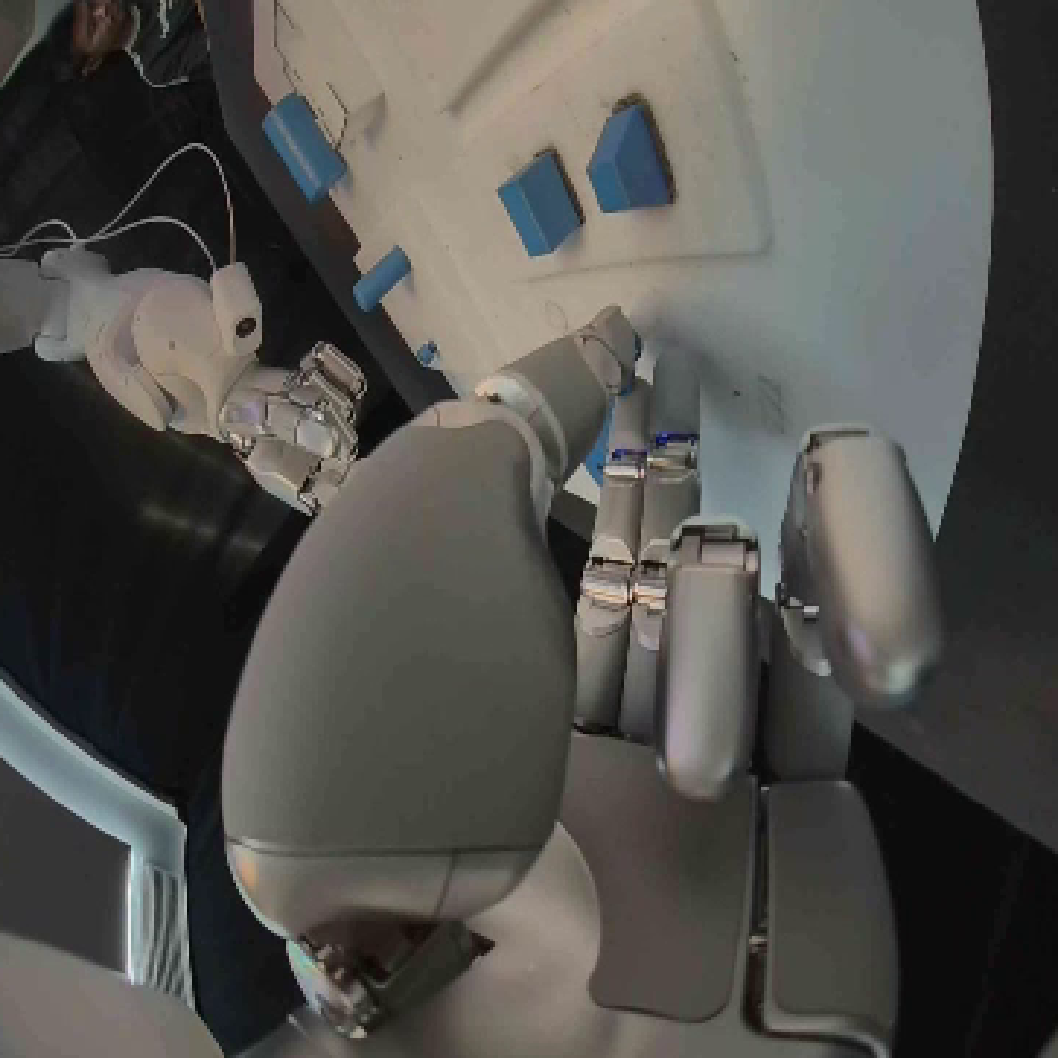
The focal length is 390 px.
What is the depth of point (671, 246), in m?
0.10
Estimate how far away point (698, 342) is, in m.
0.13
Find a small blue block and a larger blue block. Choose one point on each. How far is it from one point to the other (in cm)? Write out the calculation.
Small blue block: pixel (540, 208), depth ≈ 10.8 cm
Larger blue block: pixel (292, 129), depth ≈ 18.1 cm
Difference in the image plane ≈ 20.3 cm
Depth difference = 18.1 − 10.8 = 7.3 cm
Distance = √(difference in the image plane² + depth difference²) = √(20.3² + 7.3²) = 21.6 cm
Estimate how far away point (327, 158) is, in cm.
20.4
